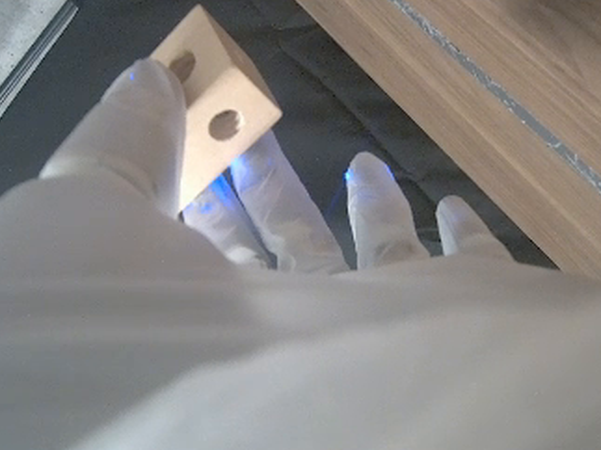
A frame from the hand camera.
does the surface at column 547, row 201 sit further than 7.1 inches away from the lens
Answer:
Yep.
does the surface at column 456, row 188 sit further than 10 inches away from the lens
Answer:
Yep.
does the surface at column 248, row 181 sit further than 13 inches away from the lens
Answer:
Nope.
does the surface at column 559, row 147 sit further than 20 inches away from the lens
Answer:
Nope.
does the surface at column 389, row 0 sit further than 6.1 inches away from the lens
Answer:
Yep.
does the surface at column 384, row 30 sit further than 8 inches away from the lens
Answer:
Yep.
The surface at column 486, row 123 — depth?
Answer:
13.1 inches.
How far are the surface at column 559, row 147 and the surface at column 384, row 30 from each other?
Answer:
7.5 inches.
